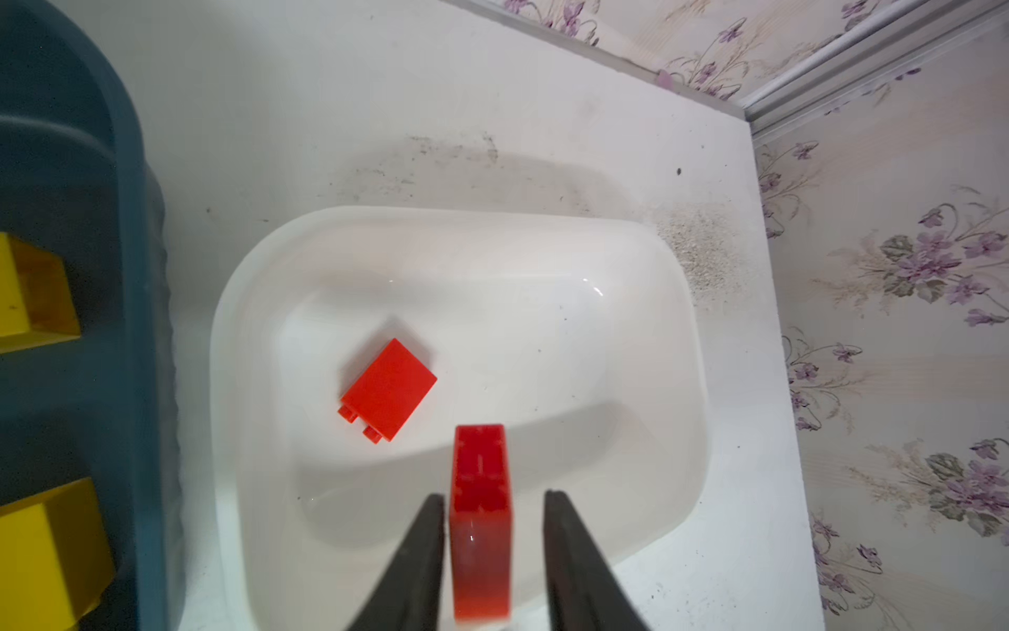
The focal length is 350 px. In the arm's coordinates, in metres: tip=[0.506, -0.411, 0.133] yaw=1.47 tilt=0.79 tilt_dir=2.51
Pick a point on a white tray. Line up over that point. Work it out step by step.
White tray: pixel (234, 306)
Spot straight below the gripper: (405, 446)
Offset right in the picture: about -0.072 m
Offset up in the picture: about 0.054 m
Picture right, in the arm's axes = (cos(yaw), sin(yaw)) = (cos(1.47), sin(1.47)) = (0.101, 0.995)
Picture up, in the arm's axes = (-sin(yaw), cos(yaw)) = (-0.995, 0.101)
Move = offset right * picture right + offset up * picture up = -0.072 * (0.101, 0.995) + 0.054 * (-0.995, 0.101) = (-0.061, -0.066) m
Goal = tip + move = (0.506, -0.411) + (-0.061, -0.066) = (0.445, -0.477) m
Distance to move = sqrt((-0.061)^2 + (-0.066)^2) = 0.090 m
Lined up to begin with (within 0.02 m)? 0.090 >= 0.02, so no
